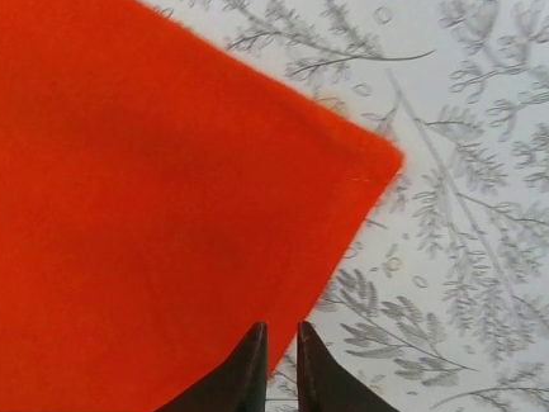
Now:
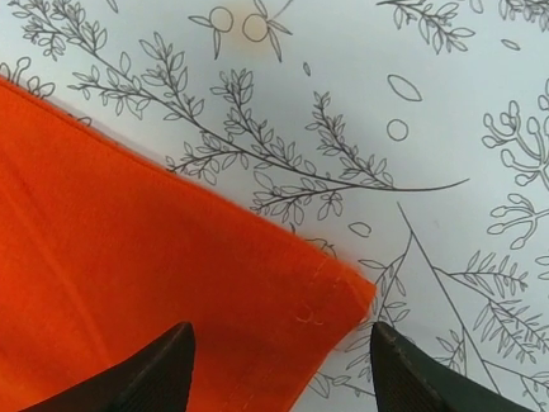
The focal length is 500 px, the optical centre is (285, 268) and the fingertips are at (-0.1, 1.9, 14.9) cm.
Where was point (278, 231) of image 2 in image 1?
[306, 96]
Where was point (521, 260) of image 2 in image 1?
[476, 112]
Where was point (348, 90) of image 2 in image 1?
out of view
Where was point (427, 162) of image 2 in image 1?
[405, 39]
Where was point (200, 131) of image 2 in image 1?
[249, 18]
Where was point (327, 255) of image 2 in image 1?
[342, 113]
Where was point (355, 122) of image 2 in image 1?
[355, 9]
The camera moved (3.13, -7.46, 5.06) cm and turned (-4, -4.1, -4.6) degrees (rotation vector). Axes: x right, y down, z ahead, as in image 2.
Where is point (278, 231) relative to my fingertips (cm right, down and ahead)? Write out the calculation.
Match in image 1: (306, 96)
Lens distortion: small
Corrected for the turn = (306, 96) rotated by (4, 4.1, 4.6) degrees = (359, 58)
Disparity in y = 58 - 231 = -173 px
Pixels from centre = 58 - 268 = -210 px
Depth = (focal length * move down - pixels from centre * move ahead) / disparity = (500 * (-7.46) - (-210) * 5.06) / (-173) = (-3730 - (-1062.6)) / (-173) = -2667.4 / (-173) = 15.4 cm
Right of the camera = (x - centre x) * depth / focal length = (278 - 285) * 15.4 / 500 = -0.2 cm
Down from the camera = (y - centre y) * depth / focal length = (231 - 268) * 15.4 / 500 = -1.1 cm
From the fingertips = (right, down, depth) - fingertips = (-0.2, -1.1, 15.4) - (-0.1, 1.9, 14.9) = (-0.1, -3.0, 0.5) cm
Between the fingers? no
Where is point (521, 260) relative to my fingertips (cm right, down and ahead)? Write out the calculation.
Match in image 1: (476, 112)
Lens distortion: small
Corrected for the turn = (476, 112) rotated by (4, 4.1, 4.6) degrees = (538, 85)
Disparity in y = 85 - 260 = -175 px
Pixels from centre = 85 - 268 = -183 px
Depth = (focal length * move down - pixels from centre * move ahead) / disparity = (500 * (-7.46) - (-183) * 5.06) / (-175) = (-3730 - (-925.98)) / (-175) = -2804.02 / (-175) = 16.0 cm
Right of the camera = (x - centre x) * depth / focal length = (521 - 285) * 16.0 / 500 = 7.6 cm
Down from the camera = (y - centre y) * depth / focal length = (260 - 268) * 16.0 / 500 = -0.3 cm
From the fingertips = (right, down, depth) - fingertips = (7.6, -0.3, 16.0) - (-0.1, 1.9, 14.9) = (7.7, -2.2, 1.1) cm
Between the fingers? no
